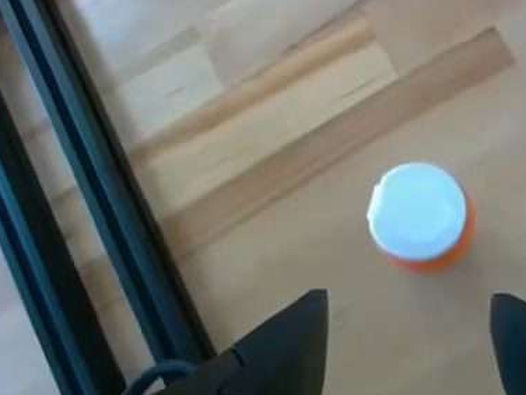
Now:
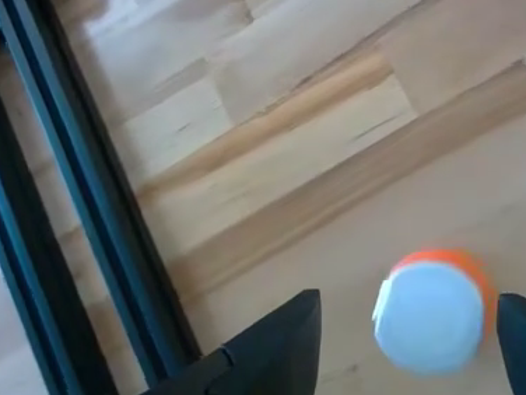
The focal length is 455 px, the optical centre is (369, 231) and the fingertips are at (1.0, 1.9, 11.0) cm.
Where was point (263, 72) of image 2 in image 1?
[253, 38]
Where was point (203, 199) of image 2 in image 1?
[195, 158]
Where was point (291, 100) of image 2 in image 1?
[280, 64]
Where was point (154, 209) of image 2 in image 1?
[146, 169]
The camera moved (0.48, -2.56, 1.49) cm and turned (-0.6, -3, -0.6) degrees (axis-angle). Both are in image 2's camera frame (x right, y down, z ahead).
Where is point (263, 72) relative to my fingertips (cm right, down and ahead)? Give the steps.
In image 1: (253, 38)
Lens distortion: small
Without the rotation = (253, 38) rotated by (0.6, 3, 0.6) degrees = (280, 34)
Disparity in y = 34 - 72 = -38 px
Pixels from centre = 34 - 231 = -197 px
Depth = (focal length * move down - pixels from centre * move ahead) / disparity = (455 * (-2.56) - (-197) * 1.49) / (-38) = (-1164.8 - (-293.53)) / (-38) = -871.27 / (-38) = 22.9 cm
Right of the camera = (x - centre x) * depth / focal length = (263 - 369) * 22.9 / 455 = -5.3 cm
Down from the camera = (y - centre y) * depth / focal length = (72 - 231) * 22.9 / 455 = -8.0 cm
From the fingertips = (right, down, depth) - fingertips = (-5.3, -8.0, 22.9) - (1.0, 1.9, 11.0) = (-6.3, -9.9, 11.9) cm
Between the fingers? no
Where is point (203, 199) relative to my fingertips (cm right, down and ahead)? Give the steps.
In image 1: (195, 158)
Lens distortion: small
Without the rotation = (195, 158) rotated by (0.6, 3, 0.6) degrees = (222, 153)
Disparity in y = 153 - 199 = -46 px
Pixels from centre = 153 - 231 = -78 px
Depth = (focal length * move down - pixels from centre * move ahead) / disparity = (455 * (-2.56) - (-78) * 1.49) / (-46) = (-1164.8 - (-116.22)) / (-46) = -1048.58 / (-46) = 22.8 cm
Right of the camera = (x - centre x) * depth / focal length = (203 - 369) * 22.8 / 455 = -8.3 cm
Down from the camera = (y - centre y) * depth / focal length = (199 - 231) * 22.8 / 455 = -1.6 cm
From the fingertips = (right, down, depth) - fingertips = (-8.3, -1.6, 22.8) - (1.0, 1.9, 11.0) = (-9.3, -3.5, 11.8) cm
Between the fingers? no
